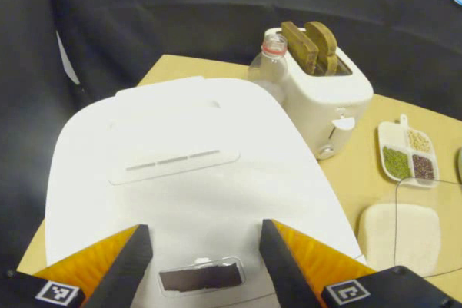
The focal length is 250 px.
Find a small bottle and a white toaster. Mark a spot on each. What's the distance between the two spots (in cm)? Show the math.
Small bottle: at (267, 68), depth ≈ 31.2 cm
White toaster: at (325, 103), depth ≈ 28.9 cm
Gap in the image plane ≈ 9.0 cm
Depth gap = 31.2 - 28.9 = 2.3 cm
Distance = √(gap in the image plane² + depth gap²) = √(9.0² + 2.3²) = 9.3 cm
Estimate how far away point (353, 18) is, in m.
0.486
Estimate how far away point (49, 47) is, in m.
0.642
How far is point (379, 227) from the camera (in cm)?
27.1
